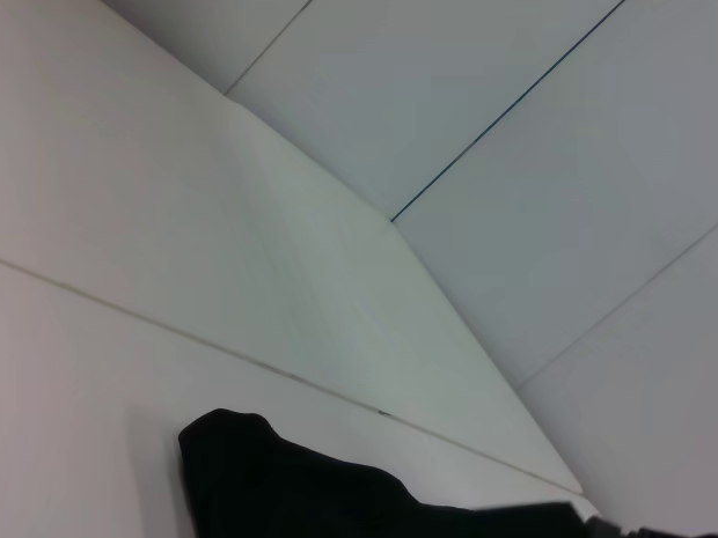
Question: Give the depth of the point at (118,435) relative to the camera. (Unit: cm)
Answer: Estimated at 30.1 cm.

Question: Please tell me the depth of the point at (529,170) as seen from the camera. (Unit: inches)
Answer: I'd say 42.1 in.

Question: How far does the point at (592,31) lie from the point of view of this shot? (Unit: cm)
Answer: Roughly 106.7 cm.

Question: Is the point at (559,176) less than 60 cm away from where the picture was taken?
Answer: no

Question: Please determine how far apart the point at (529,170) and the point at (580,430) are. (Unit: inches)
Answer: About 15.4 in apart.

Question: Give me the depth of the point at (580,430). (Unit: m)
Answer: It's roughly 0.910 m from the lens.

